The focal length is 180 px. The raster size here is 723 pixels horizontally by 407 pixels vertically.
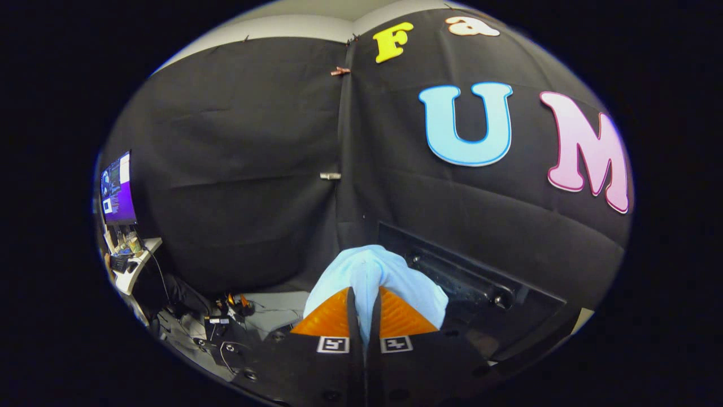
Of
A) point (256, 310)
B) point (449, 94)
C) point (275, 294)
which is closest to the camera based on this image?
point (449, 94)

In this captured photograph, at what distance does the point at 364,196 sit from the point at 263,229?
1.721 feet

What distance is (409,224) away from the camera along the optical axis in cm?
69.0

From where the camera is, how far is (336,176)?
908mm

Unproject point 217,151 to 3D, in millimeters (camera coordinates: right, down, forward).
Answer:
(-637, -294, 557)

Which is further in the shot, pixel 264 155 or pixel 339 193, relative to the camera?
pixel 339 193

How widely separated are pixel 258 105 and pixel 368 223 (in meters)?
0.85

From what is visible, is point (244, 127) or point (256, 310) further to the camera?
point (256, 310)

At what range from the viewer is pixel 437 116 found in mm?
491

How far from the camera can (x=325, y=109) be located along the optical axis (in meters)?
0.78

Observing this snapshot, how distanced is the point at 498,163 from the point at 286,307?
3.913 ft

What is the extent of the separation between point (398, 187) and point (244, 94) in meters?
0.86

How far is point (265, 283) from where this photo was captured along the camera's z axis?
0.87 meters

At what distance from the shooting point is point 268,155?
0.71 m

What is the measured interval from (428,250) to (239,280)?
1002 millimetres

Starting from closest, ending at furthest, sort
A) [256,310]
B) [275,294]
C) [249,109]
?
1. [249,109]
2. [256,310]
3. [275,294]

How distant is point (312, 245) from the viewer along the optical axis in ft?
3.18

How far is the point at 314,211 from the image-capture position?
0.92 metres

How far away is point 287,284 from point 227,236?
488 millimetres

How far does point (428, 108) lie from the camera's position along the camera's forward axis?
0.50 metres

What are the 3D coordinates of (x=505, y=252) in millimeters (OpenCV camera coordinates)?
(401, 137, 408)

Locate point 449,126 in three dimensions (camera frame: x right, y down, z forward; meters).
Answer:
(0.256, -0.298, 0.470)
